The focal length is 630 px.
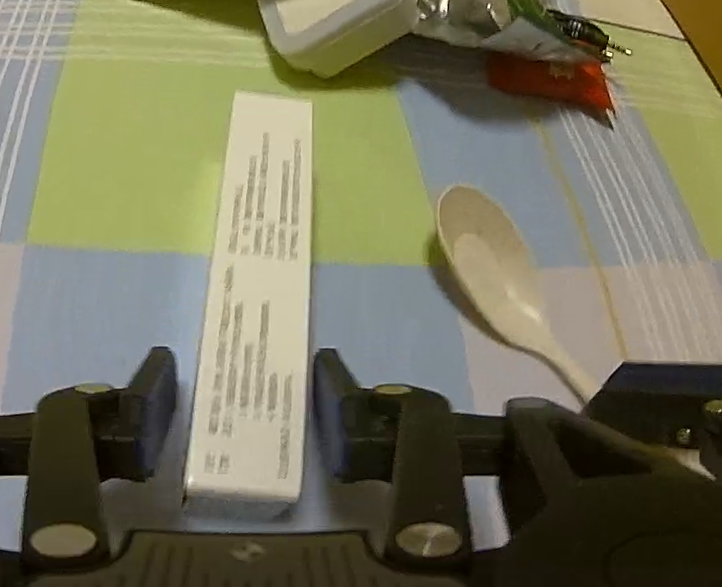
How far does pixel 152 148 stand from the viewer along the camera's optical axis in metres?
0.221

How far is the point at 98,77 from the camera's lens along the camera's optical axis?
0.231 m

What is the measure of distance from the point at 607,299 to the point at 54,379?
206mm

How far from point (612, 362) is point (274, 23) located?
0.637 feet

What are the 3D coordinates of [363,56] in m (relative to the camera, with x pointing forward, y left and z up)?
(0.252, -0.003, 0.099)

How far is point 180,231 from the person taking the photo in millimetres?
208

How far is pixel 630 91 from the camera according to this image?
0.320 metres

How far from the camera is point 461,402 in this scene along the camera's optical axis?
20.5 centimetres

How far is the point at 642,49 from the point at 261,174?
297 mm

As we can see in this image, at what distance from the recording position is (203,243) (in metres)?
0.208

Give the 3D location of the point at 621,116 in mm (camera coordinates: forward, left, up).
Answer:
(307, -144, 89)

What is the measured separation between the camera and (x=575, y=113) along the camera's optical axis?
0.296 m

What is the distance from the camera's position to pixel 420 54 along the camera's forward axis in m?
0.286

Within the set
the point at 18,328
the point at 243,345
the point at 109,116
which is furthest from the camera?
the point at 109,116

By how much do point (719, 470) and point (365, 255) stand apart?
13.9 centimetres

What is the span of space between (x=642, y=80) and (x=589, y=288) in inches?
6.60

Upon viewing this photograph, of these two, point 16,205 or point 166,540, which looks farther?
point 16,205

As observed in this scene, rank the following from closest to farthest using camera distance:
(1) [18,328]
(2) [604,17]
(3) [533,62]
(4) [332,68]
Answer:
1. (1) [18,328]
2. (4) [332,68]
3. (3) [533,62]
4. (2) [604,17]

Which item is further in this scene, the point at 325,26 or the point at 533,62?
the point at 533,62

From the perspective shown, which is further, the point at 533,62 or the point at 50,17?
the point at 533,62

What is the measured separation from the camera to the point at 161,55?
0.245 metres

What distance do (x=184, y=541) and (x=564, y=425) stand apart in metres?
0.061

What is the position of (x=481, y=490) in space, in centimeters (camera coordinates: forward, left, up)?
(18.6, -3.9, -6.1)
